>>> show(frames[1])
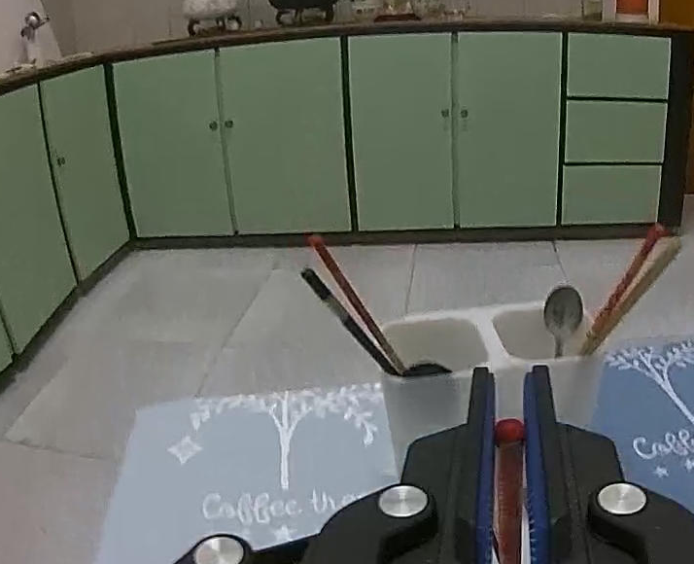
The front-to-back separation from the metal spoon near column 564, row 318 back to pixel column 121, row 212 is 1.85m.
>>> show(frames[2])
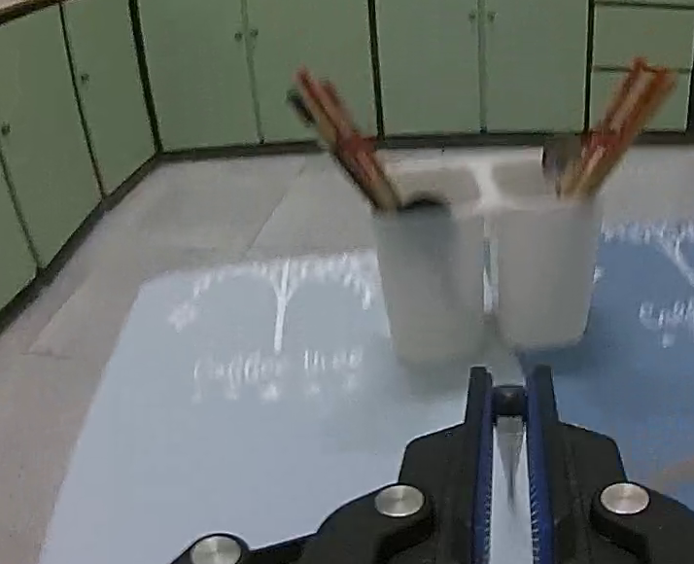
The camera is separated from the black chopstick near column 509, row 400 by 0.12m.
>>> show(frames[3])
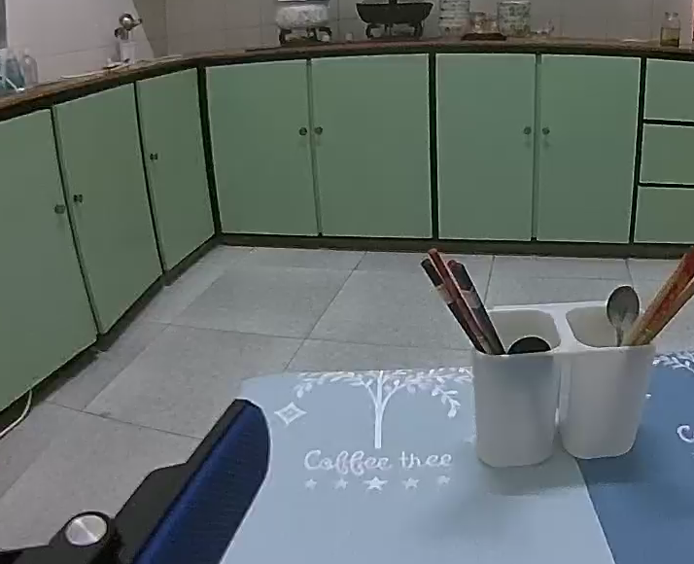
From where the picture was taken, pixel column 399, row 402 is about 0.58m away.
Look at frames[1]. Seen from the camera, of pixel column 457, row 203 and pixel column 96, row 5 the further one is pixel column 96, row 5.
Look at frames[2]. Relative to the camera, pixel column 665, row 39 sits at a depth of 1.65m.
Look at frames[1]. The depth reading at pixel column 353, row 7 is 1.94m.
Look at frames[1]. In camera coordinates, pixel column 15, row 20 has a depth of 2.08m.
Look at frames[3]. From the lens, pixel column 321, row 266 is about 2.21m away.
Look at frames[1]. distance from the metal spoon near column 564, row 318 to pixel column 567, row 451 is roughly 0.33m
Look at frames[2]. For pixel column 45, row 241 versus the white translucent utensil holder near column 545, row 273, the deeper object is pixel column 45, row 241.
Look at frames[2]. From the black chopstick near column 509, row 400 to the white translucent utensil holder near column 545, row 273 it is 0.27m.
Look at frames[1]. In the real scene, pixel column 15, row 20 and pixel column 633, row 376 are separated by 2.61m, point to point.
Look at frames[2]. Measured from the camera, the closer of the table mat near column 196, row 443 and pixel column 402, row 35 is the table mat near column 196, row 443.
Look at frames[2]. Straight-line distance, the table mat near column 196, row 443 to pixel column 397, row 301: 0.17m.
